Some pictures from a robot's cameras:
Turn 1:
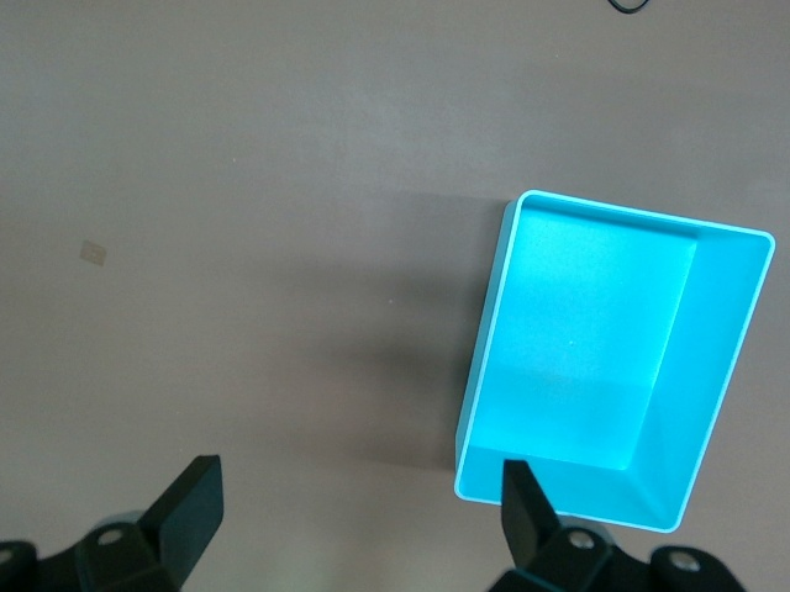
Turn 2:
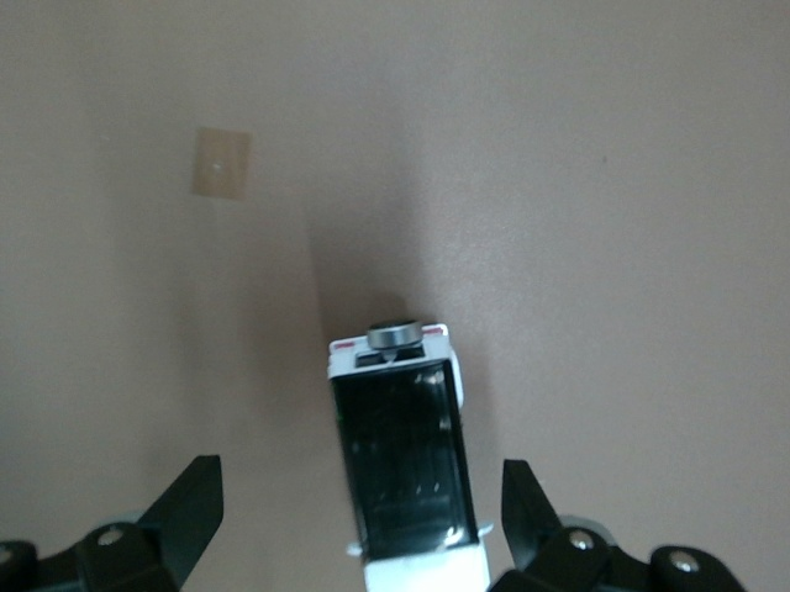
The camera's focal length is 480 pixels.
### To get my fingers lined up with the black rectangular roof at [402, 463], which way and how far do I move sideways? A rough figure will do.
Right: 12 mm

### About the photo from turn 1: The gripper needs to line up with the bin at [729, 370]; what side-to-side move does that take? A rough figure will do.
Right: 332 mm

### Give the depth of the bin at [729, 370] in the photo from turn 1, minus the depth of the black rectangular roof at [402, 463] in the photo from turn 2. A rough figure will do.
289 mm

